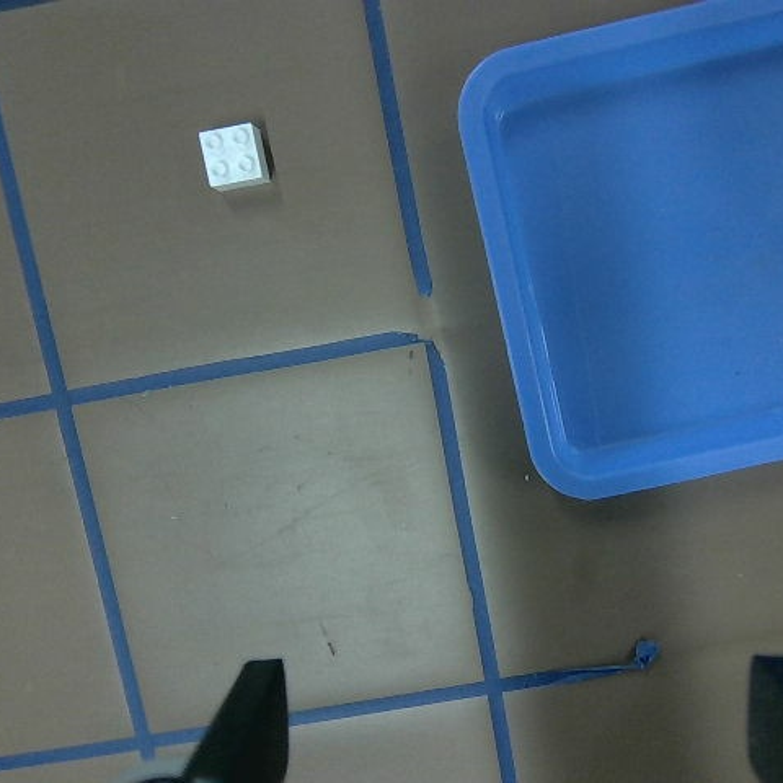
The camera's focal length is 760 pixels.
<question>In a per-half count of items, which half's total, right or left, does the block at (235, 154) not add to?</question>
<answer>Right</answer>
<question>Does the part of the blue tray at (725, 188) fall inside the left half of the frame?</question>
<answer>No</answer>
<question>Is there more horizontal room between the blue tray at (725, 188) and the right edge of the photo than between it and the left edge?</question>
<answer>No</answer>
